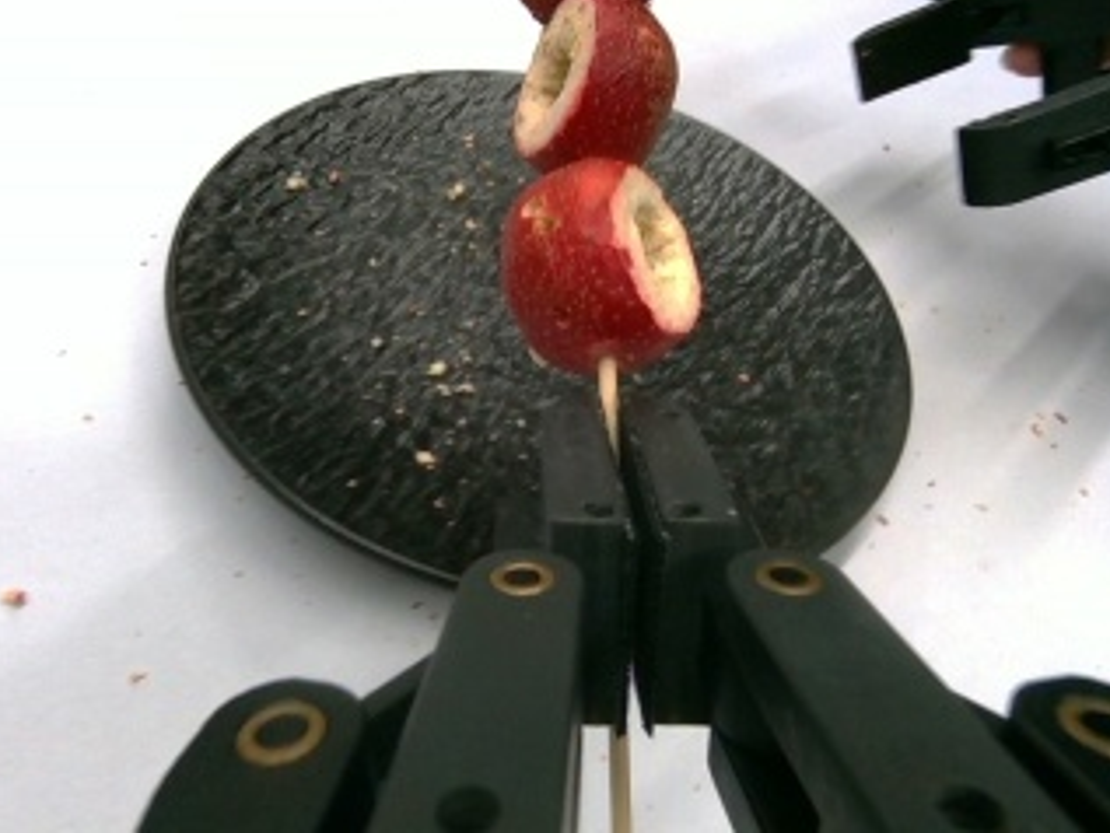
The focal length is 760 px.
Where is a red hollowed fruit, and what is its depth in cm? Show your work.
Location: (600, 285)
Edges: (564, 170), (630, 369)
Size in the image = √((630 − 564)² + (369 − 170)²) = 210 px
True size ≈ 2.6 cm
Depth = focal length × true size ÷ size in the image = 760 × 2.6 ÷ 210 = 9.4 cm
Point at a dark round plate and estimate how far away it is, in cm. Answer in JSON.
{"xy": [369, 386], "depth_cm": 19.4}
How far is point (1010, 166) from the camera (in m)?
0.205
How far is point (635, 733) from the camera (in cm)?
16.4
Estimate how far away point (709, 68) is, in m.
0.361
